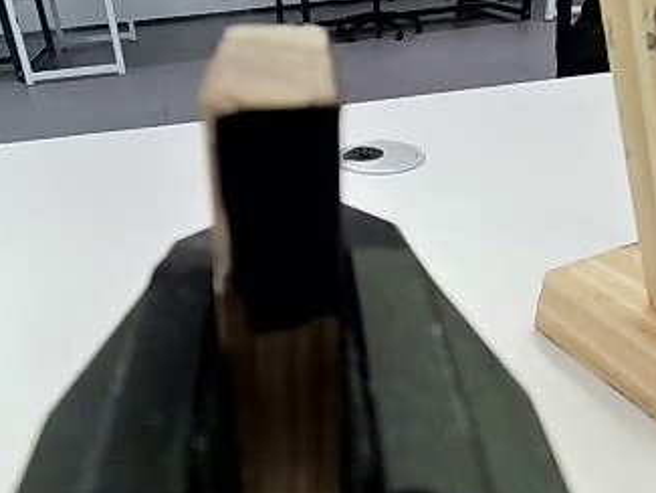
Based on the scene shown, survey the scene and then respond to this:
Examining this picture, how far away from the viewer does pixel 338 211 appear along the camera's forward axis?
0.213ft

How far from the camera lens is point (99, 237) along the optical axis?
31.7 centimetres

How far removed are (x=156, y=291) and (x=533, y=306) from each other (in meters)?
0.22

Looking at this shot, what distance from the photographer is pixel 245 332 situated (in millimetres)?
68

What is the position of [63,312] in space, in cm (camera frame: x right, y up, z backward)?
(-11.7, -2.9, -26.0)

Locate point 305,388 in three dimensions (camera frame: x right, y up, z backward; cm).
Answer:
(-0.3, -1.7, -7.3)

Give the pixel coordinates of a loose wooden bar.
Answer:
[267,217]

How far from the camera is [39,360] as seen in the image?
9.14 inches

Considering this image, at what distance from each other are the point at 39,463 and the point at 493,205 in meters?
0.32

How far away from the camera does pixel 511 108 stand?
48.8cm

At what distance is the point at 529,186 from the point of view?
1.212 ft

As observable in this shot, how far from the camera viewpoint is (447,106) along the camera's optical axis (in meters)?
0.50

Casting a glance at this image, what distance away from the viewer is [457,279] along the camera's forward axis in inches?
11.11
